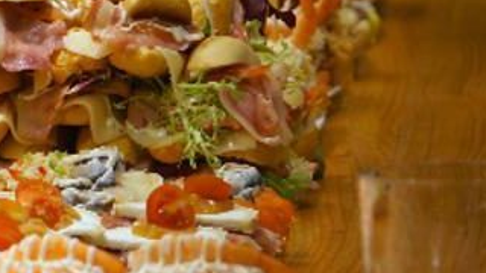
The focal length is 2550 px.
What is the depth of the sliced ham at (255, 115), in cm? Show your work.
Edges: (249, 78), (265, 144)
Real size: about 9.6 cm
Size in pixels = sqrt((265 - 249)^2 + (144 - 78)^2) = 68 px
Depth = focal length * real size / size in pixels = 2550 * 9.6 / 68 = 360.0 cm
